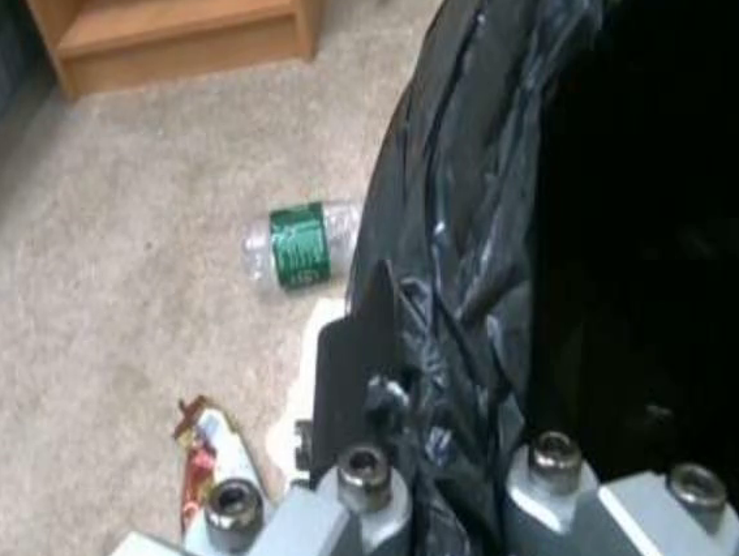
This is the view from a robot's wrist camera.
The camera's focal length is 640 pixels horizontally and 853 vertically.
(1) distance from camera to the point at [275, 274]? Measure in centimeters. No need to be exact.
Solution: about 61 cm
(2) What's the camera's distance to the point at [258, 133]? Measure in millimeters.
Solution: about 806 mm
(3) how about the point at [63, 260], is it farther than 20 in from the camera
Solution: yes
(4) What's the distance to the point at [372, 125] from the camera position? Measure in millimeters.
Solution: about 776 mm
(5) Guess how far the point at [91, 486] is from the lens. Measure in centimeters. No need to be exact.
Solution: about 53 cm
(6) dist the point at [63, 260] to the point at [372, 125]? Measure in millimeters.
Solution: about 383 mm
